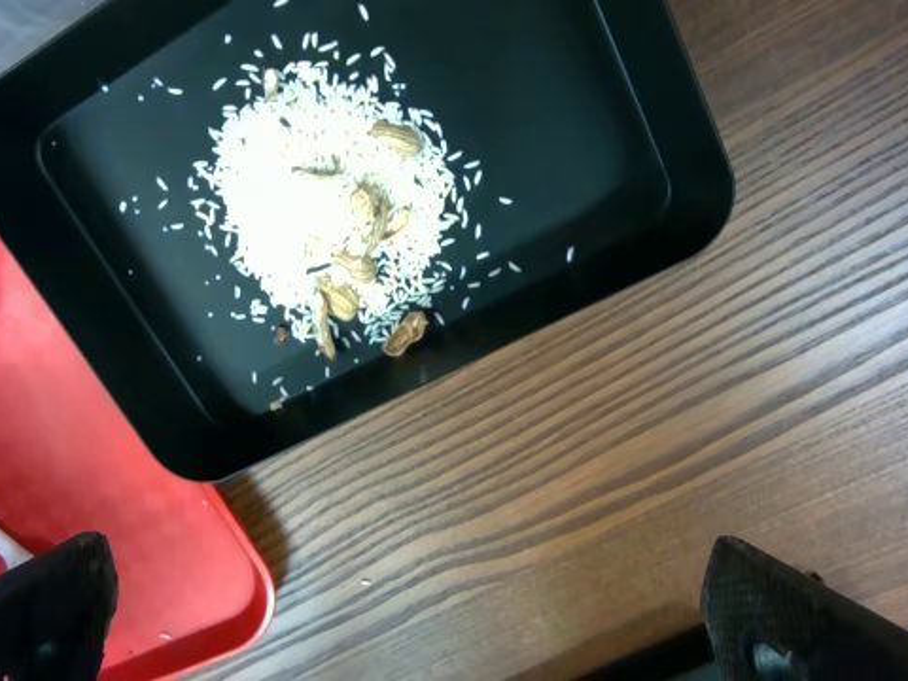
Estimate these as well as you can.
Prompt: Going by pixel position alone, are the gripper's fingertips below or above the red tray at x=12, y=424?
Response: below

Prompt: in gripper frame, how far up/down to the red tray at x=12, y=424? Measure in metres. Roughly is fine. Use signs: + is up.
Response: -0.10

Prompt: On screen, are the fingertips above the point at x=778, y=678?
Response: yes

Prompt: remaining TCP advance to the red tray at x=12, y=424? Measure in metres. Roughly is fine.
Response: 0.20

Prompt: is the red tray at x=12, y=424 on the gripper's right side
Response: no

